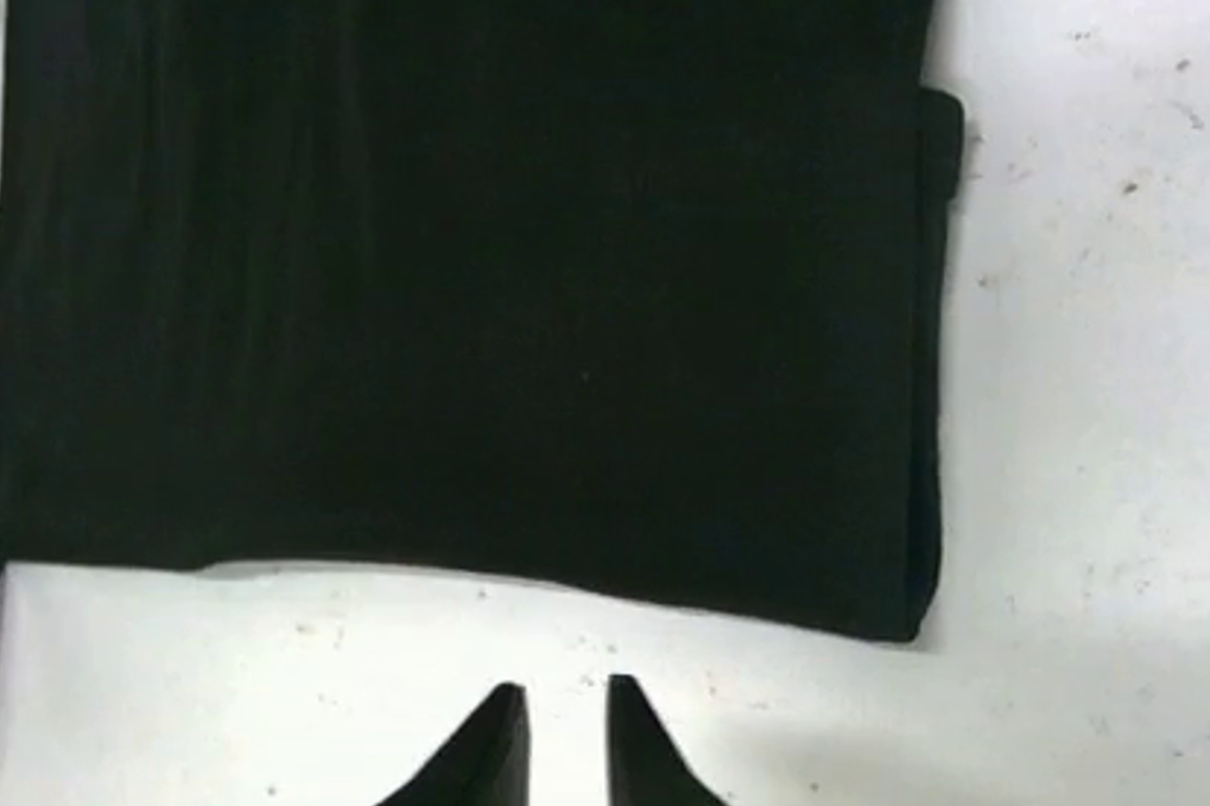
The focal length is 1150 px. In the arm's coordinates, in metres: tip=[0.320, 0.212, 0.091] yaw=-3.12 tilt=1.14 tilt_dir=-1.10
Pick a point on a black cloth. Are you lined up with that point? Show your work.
Black cloth: at (472, 202)
Where the gripper would land if lowered straight down: (856, 689)
Error right in the image ~ -0.091 m
Error up in the image ~ 0.111 m
Image right, in the arm's axes = (cos(yaw), sin(yaw)) = (cos(-3.12), sin(-3.12)) = (-1.000, -0.022)
Image up, in the arm's axes = (-sin(yaw), cos(yaw)) = (0.022, -1.000)
Move = error right * image right + error up * image up = -0.091 * (-1.000, -0.022) + 0.111 * (0.022, -1.000) = (0.093, -0.109) m
Goal = tip + move = (0.320, 0.212) + (0.093, -0.109) = (0.413, 0.103) m
Distance to move = sqrt(0.093**2 + (-0.109)**2) = 0.143 m
Lined up (within 0.02 m)? 0.143 >= 0.02, so no
